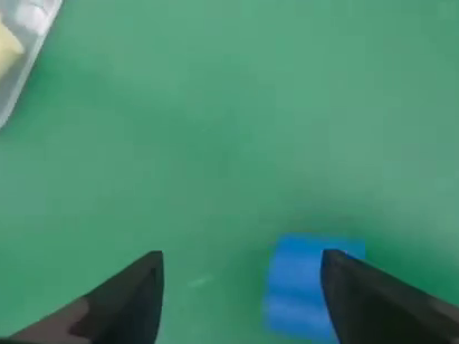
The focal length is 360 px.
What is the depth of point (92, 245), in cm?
18.2
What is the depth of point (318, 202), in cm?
14.4
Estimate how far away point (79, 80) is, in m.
0.190
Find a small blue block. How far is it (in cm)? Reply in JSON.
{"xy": [307, 287], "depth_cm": 12.5}
